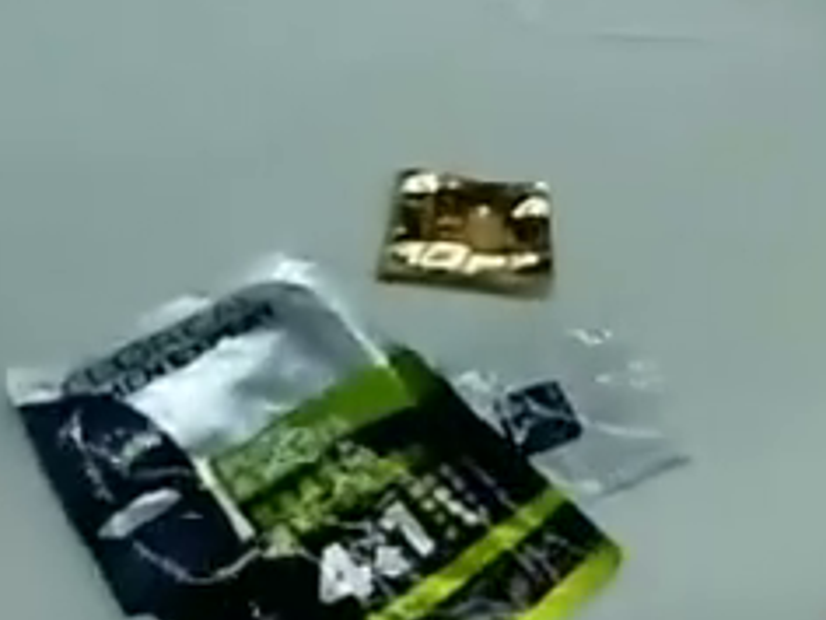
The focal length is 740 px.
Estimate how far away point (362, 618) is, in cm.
17.7
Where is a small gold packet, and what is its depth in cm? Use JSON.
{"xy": [477, 232], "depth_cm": 28.7}
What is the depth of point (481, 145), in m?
0.332
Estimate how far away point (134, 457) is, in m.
0.209
